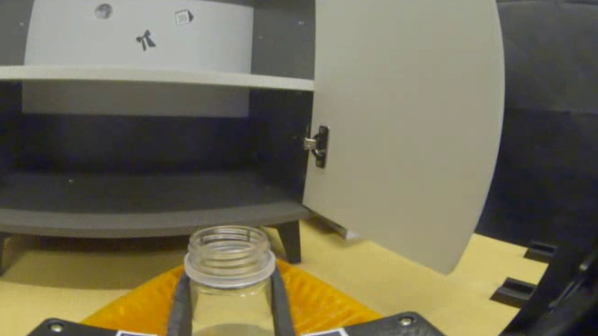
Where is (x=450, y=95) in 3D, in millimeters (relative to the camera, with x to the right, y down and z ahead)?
(145, -67, 239)

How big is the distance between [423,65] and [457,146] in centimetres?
9.4

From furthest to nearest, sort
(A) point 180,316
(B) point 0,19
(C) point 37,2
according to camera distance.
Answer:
(C) point 37,2, (B) point 0,19, (A) point 180,316

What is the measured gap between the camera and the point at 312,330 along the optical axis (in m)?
0.091

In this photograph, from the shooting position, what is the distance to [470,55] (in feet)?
0.694

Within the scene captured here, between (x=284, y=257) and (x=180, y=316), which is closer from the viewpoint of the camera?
(x=180, y=316)

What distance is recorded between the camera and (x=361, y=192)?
0.346 metres

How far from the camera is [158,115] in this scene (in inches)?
19.87

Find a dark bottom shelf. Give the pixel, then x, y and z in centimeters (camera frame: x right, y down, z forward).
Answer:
(138,211), at (-21.0, 7.4, 34.6)

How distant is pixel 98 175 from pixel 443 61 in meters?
0.546

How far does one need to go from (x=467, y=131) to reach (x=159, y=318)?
265mm

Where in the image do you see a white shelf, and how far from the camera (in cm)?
(138,77), 25.1 cm

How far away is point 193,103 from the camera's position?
53.7 centimetres

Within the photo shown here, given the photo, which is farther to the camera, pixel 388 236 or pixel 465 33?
pixel 388 236

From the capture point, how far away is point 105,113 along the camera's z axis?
0.443 metres

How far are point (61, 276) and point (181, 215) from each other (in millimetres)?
230

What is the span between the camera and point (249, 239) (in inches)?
5.39

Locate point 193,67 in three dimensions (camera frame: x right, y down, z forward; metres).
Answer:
(-0.222, -0.242, 0.554)

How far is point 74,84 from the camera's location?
0.391m
